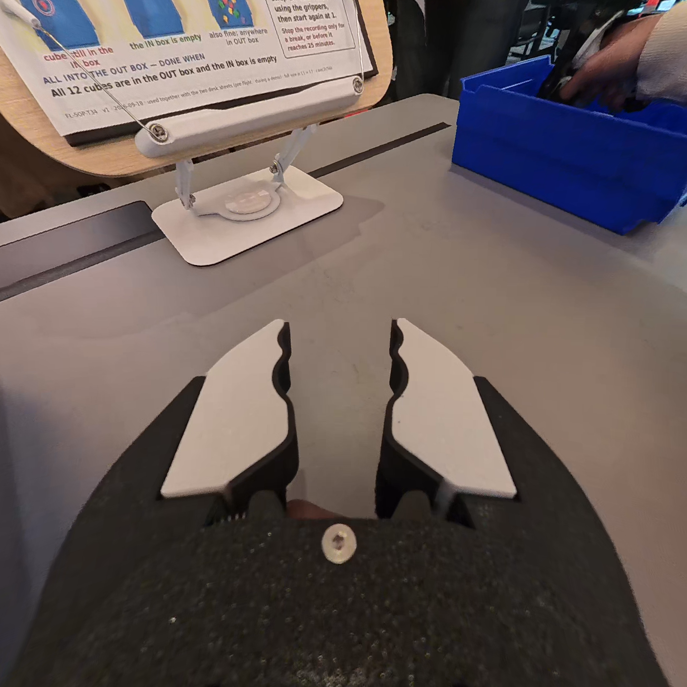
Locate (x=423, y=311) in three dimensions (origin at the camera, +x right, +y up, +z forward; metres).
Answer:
(0.078, 0.031, 0.281)

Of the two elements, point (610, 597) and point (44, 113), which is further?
point (44, 113)

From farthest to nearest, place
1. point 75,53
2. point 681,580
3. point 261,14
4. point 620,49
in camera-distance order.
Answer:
point 620,49 > point 261,14 > point 75,53 > point 681,580

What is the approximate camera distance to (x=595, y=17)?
0.333 m

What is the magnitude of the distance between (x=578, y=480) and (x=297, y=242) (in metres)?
0.341

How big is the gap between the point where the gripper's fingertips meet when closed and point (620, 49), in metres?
0.487

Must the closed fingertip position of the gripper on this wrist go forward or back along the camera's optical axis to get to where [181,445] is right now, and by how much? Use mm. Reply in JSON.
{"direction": "back", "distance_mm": 73}

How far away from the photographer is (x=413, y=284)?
0.302 metres

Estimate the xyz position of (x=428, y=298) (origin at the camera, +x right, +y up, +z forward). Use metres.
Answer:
(0.086, 0.045, 0.290)

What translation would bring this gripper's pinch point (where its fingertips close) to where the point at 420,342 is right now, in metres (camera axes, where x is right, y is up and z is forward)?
(0.030, -0.009, -0.036)

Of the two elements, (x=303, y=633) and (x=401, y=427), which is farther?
(x=401, y=427)

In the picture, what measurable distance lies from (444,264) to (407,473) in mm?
295

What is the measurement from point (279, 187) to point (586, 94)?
0.432 metres

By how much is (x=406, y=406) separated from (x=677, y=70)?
48.3 cm

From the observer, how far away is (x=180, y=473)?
0.064m

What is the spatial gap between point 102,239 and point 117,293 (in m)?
0.116

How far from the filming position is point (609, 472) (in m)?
0.192

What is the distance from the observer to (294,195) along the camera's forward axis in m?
0.410

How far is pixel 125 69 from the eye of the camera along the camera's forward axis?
202 mm

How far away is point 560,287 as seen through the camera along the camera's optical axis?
11.62 inches

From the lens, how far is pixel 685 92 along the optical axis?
0.975 ft

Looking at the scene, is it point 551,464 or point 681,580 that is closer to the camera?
point 551,464

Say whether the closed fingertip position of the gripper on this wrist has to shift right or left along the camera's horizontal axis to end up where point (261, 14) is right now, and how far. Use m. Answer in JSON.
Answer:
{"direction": "left", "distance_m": 0.066}

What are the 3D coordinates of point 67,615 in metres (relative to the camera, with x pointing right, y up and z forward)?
(-0.042, -0.042, 0.044)

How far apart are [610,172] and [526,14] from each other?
139.92 inches

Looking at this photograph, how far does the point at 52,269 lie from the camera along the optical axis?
0.328 m

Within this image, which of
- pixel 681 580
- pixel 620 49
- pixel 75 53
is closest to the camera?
pixel 681 580
